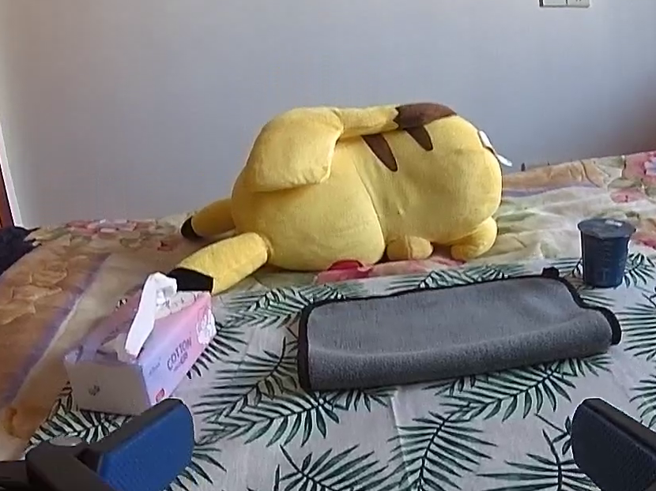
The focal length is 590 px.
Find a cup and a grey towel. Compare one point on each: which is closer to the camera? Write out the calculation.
Cup: at (603, 254), depth ≈ 62.7 cm
Grey towel: at (451, 331), depth ≈ 55.3 cm
Depths: 55.3 < 62.7
Closer: grey towel
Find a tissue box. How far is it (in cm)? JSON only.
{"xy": [150, 351], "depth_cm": 46.6}
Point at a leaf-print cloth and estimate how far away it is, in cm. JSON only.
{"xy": [381, 455], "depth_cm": 40.7}
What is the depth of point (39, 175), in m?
1.733
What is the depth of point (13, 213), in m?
1.712
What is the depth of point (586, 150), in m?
1.837
